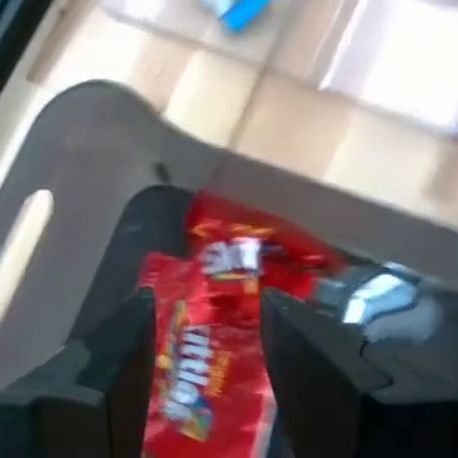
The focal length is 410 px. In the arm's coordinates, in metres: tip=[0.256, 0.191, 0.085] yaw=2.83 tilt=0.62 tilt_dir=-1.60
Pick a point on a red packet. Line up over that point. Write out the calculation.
Red packet: at (200, 337)
Where the gripper would land: (227, 316)
Offset right in the image ≈ -0.011 m
Offset up in the image ≈ -0.008 m
Image right, in the arm's axes = (cos(yaw), sin(yaw)) = (cos(2.83), sin(2.83)) = (-0.952, 0.307)
Image up, in the arm's axes = (-sin(yaw), cos(yaw)) = (-0.307, -0.952)
Move = offset right · image right + offset up · image up = -0.011 · (-0.952, 0.307) + (-0.008) · (-0.307, -0.952) = (0.013, 0.004) m
New position = tip + move = (0.256, 0.191) + (0.013, 0.004) = (0.269, 0.195) m
Length of the move = √(0.013² + 0.004²) = 0.014 m
Lined up before the move (within 0.02 m)? 0.014 < 0.02, so yes
